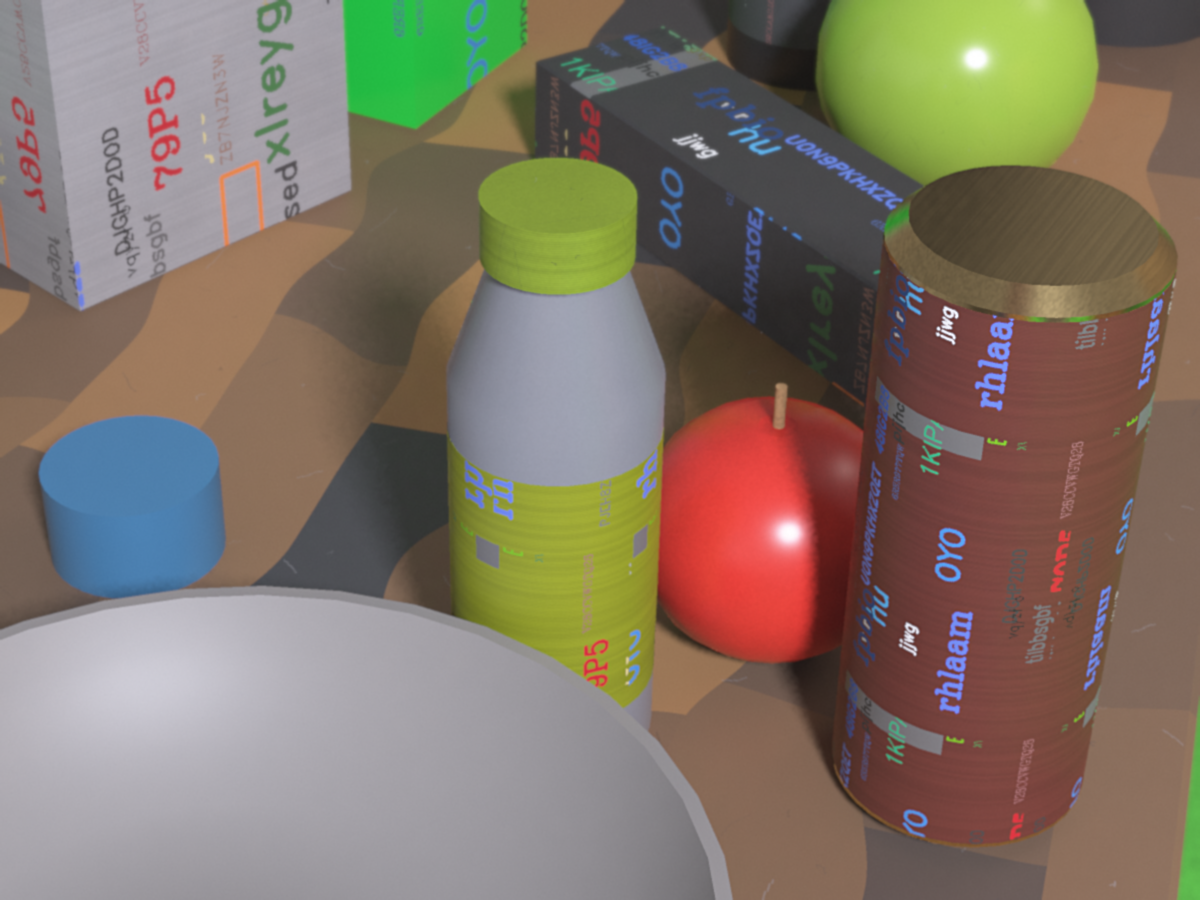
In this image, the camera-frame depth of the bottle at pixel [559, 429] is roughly 17.5 inches.
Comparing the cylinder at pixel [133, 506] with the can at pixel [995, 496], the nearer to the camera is the can.
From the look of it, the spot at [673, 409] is 24.1 inches from the camera.
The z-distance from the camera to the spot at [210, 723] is 18.7 inches.
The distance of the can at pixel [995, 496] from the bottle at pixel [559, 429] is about 3.3 inches.
